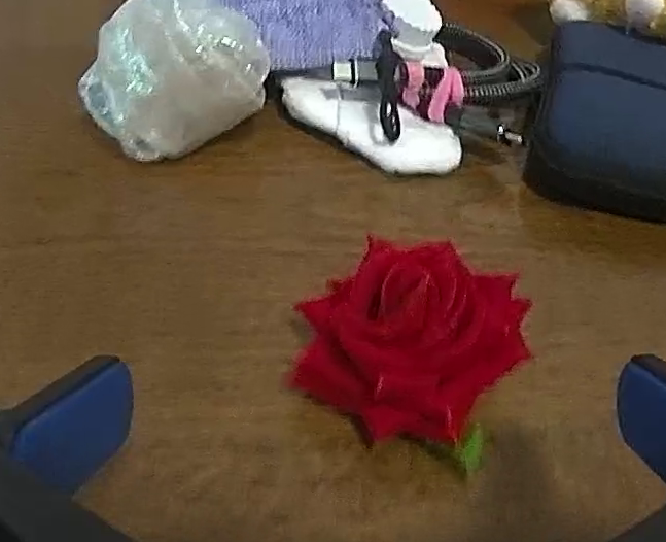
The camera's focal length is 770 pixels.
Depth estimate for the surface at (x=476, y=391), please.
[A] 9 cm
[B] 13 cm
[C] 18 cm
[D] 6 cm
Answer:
[C]
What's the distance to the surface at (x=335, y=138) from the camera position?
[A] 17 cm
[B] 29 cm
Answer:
[B]
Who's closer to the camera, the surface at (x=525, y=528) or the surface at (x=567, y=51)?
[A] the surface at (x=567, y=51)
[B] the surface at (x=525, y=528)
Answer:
[B]
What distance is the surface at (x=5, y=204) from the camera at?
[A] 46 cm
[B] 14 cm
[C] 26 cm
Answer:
[C]
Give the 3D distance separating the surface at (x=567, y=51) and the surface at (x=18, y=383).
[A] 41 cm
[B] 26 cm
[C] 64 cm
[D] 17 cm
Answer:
[B]
